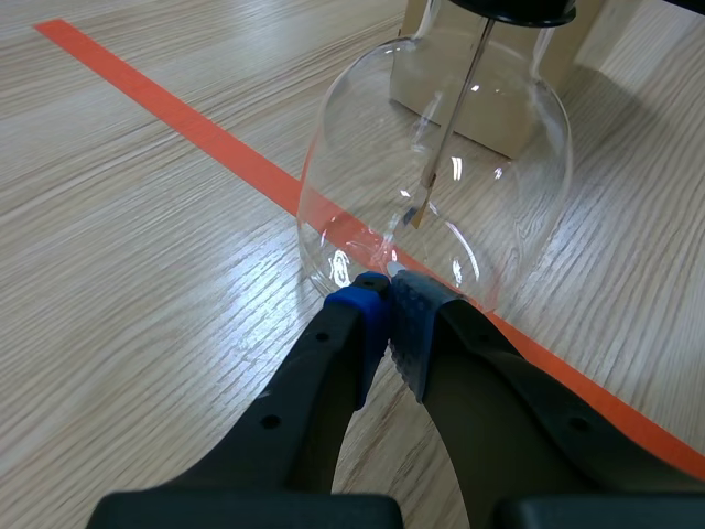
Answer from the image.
> At what distance from the camera does pixel (x=79, y=99) appear?
(a) 0.24 m (b) 0.12 m
(a) 0.24 m
> please estimate depth for pixel (x=201, y=324)
(a) 0.53 m (b) 0.17 m (c) 0.95 m (d) 0.30 m
(b) 0.17 m
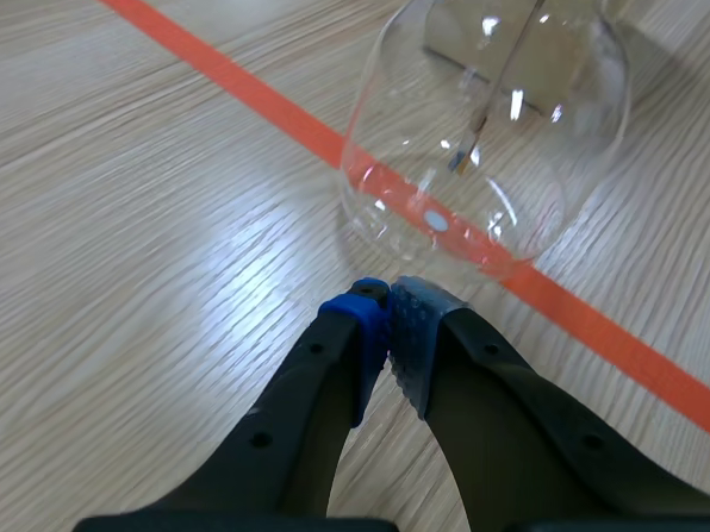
> At what distance from the camera does pixel (x=26, y=148) appear?
(a) 0.05 m (b) 0.20 m (c) 0.08 m (d) 0.12 m
(b) 0.20 m
> please estimate depth for pixel (x=30, y=179)
(a) 0.19 m (b) 0.31 m
(a) 0.19 m
